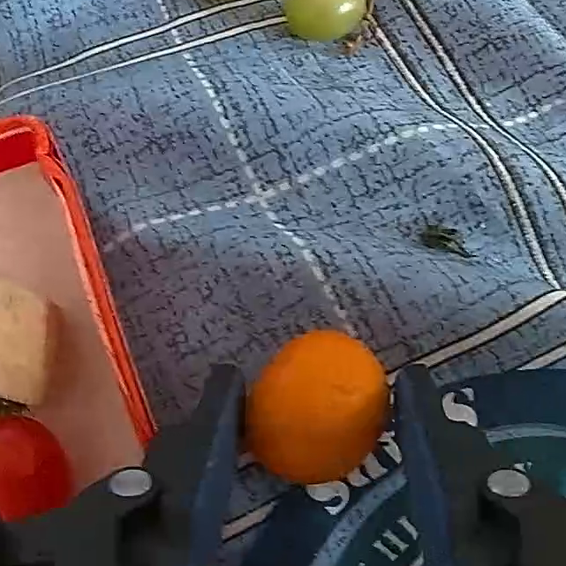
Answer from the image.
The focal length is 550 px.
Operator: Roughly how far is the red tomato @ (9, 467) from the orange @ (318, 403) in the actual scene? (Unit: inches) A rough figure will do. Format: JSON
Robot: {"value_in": 3}
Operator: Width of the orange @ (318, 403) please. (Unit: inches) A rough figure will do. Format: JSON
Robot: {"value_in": 1}
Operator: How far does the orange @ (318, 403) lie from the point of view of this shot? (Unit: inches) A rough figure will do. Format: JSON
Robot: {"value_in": 4}
